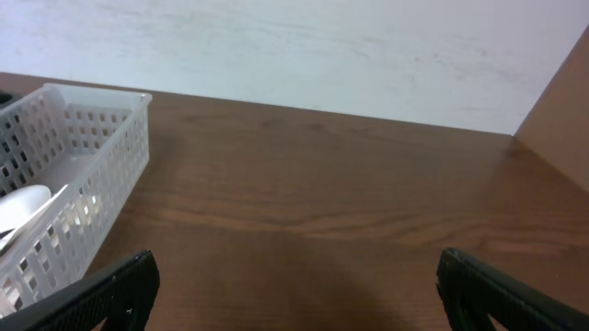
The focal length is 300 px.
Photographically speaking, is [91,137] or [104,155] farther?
[91,137]

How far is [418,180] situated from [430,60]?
26.5 centimetres

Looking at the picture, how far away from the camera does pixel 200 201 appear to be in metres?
0.35

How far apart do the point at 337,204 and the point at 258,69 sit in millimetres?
328

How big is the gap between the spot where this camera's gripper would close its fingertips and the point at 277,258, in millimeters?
216

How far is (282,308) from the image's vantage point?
0.848 feet

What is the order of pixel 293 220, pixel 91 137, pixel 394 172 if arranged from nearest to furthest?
pixel 293 220, pixel 91 137, pixel 394 172

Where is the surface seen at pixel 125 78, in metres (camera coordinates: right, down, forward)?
(-0.325, -0.167, 0.581)

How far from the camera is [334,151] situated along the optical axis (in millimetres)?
494

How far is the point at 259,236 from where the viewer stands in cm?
32.1

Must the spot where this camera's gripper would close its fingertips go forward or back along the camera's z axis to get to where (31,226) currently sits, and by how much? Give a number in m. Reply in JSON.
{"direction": "forward", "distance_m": 0.089}

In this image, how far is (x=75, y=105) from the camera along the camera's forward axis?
1.167ft

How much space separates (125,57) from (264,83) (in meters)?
0.26

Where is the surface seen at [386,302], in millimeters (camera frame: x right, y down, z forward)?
(89, 130, 277)

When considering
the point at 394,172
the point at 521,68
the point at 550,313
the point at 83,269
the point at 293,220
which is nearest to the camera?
the point at 550,313

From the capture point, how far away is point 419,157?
518 millimetres

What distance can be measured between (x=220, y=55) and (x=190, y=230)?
0.37m

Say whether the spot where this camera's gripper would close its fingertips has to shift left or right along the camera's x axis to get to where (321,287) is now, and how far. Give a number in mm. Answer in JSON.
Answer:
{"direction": "right", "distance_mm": 28}

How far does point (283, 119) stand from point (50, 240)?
41.9 centimetres

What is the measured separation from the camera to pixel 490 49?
565 mm

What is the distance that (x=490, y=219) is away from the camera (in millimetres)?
404

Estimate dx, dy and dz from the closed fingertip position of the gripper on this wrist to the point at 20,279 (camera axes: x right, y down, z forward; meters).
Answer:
(-0.162, 0.034, 0.083)

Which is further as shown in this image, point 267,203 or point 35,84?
point 35,84

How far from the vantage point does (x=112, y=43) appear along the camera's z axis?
54.4cm

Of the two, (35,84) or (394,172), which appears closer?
(394,172)

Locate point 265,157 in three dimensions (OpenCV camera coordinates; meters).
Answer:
(-0.039, -0.010, 0.449)

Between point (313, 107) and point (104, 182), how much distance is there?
1.427 ft
